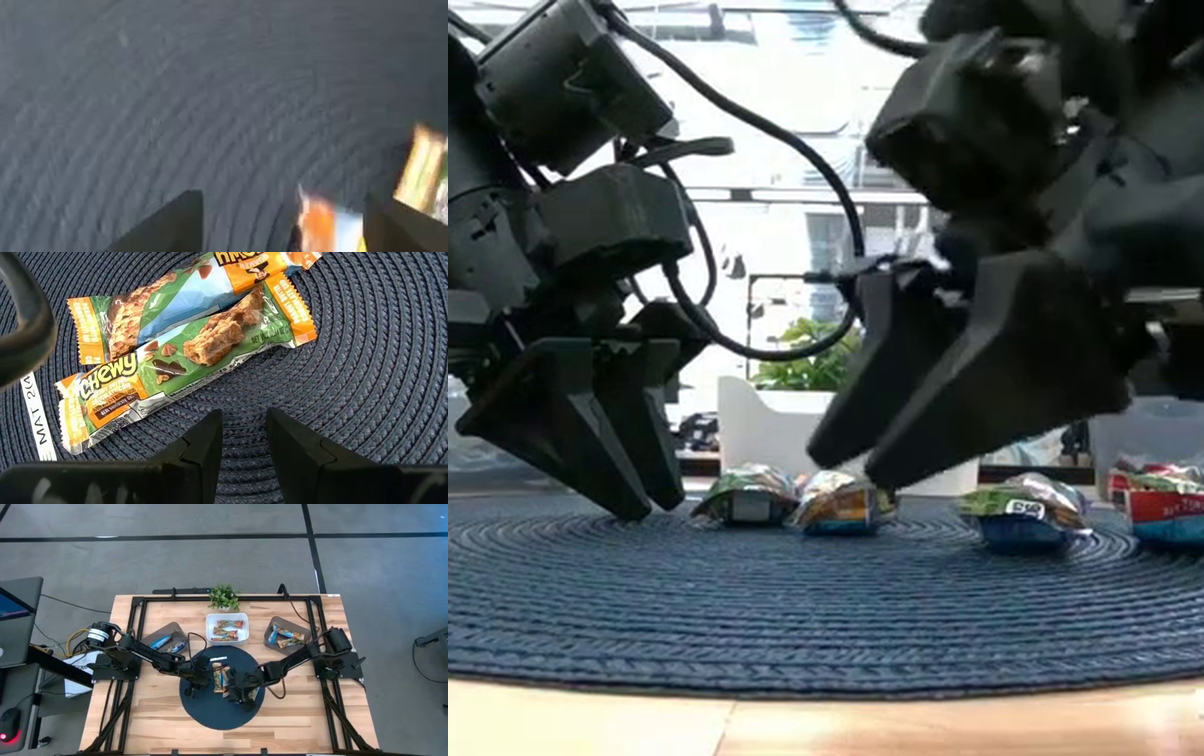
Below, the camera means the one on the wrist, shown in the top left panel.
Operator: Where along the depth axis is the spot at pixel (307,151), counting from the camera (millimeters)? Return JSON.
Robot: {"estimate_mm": 148}
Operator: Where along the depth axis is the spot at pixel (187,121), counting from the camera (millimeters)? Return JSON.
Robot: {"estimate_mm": 148}
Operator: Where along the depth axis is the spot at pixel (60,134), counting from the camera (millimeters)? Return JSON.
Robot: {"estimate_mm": 142}
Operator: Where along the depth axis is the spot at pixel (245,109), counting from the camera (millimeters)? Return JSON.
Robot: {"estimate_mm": 152}
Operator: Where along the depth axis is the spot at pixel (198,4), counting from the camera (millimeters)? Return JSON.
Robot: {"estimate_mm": 169}
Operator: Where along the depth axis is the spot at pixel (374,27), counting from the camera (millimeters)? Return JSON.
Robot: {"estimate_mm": 174}
